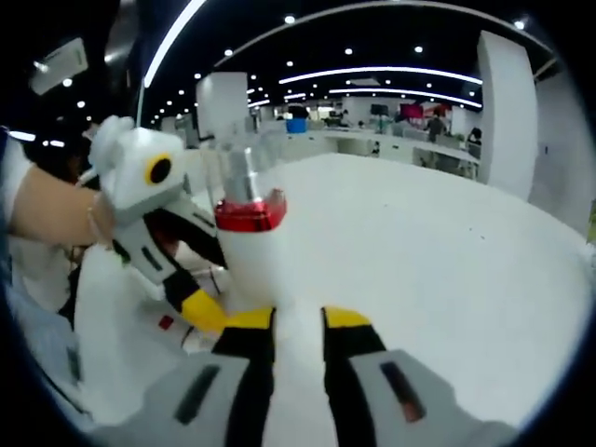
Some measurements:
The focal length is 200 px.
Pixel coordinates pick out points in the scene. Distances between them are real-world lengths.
Measure how far the spot at (259, 266) and the spot at (316, 304) are from each other. Answer in a sentence.
The segment joining the spot at (259, 266) and the spot at (316, 304) has a length of 112 mm.
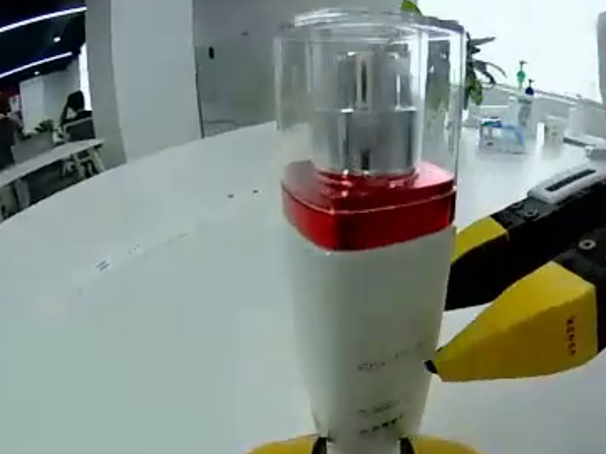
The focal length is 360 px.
Measure how far the spot at (307, 7) and the spot at (466, 253) are from each other. Answer in a sentence.
The segment joining the spot at (307, 7) and the spot at (466, 253) has a length of 2660 mm.
